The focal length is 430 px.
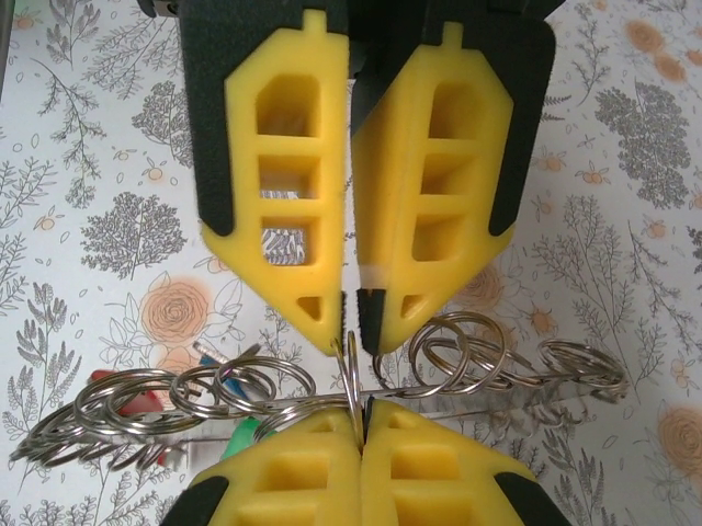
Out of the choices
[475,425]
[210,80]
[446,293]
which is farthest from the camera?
[475,425]

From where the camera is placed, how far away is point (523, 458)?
0.258 metres

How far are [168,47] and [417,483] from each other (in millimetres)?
365

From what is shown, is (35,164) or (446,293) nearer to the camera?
(446,293)

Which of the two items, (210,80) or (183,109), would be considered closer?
(210,80)

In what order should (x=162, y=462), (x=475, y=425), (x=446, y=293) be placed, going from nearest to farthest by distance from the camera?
(x=446, y=293) < (x=162, y=462) < (x=475, y=425)

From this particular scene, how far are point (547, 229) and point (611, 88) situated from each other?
0.170m

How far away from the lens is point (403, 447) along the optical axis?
7.1 cm

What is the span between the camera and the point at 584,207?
1.082 feet

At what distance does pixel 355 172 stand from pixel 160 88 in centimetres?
26.3

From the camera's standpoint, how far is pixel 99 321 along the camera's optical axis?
0.825ft

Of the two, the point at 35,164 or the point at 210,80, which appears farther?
the point at 35,164

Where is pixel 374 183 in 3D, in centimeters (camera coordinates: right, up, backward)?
(0.5, 1.8, -10.0)

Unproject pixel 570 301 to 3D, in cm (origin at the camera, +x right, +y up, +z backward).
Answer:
(15.3, -2.8, -30.0)

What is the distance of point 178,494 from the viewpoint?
22.7cm

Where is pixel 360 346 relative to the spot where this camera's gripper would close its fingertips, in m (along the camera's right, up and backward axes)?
(0.003, -0.016, -0.172)

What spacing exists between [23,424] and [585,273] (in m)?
0.364

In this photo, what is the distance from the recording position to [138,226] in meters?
0.275

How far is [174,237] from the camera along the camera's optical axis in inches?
10.86

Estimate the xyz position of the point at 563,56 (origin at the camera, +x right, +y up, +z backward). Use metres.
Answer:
(0.190, 0.188, -0.386)

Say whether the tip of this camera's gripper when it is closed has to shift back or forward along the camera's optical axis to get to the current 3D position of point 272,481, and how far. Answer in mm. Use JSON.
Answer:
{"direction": "back", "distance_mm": 23}

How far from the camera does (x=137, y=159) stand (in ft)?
0.956

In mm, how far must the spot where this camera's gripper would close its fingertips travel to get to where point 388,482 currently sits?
32

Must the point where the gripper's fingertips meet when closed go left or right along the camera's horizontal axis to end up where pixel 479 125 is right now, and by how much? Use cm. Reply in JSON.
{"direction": "right", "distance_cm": 2.2}

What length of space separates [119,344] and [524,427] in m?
0.250

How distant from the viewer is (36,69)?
12.00 inches
